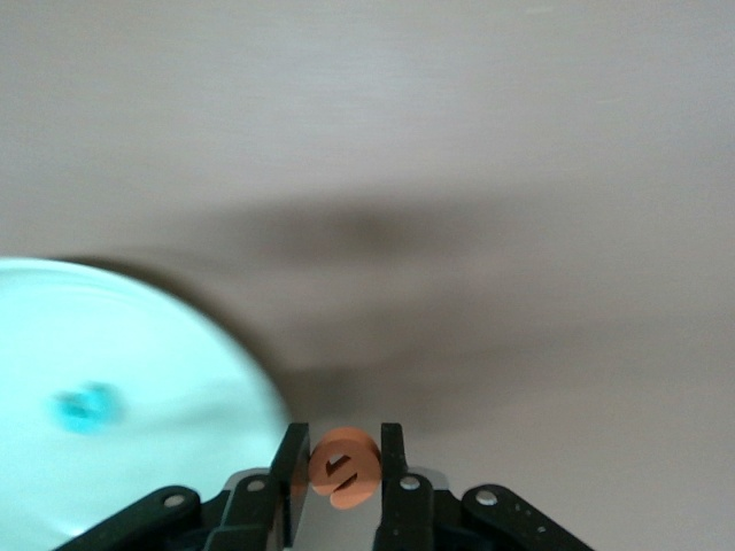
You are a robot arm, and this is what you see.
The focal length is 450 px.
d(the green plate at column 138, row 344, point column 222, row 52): 128 millimeters.
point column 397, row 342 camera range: 211 millimeters.
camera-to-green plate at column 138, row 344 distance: 193 millimeters.
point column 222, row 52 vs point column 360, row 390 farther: Point column 360, row 390.
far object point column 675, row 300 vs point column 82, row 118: Point column 675, row 300.
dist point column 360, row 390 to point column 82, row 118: 168 millimeters.
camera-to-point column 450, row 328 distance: 211 millimeters.
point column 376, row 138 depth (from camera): 187 millimeters.
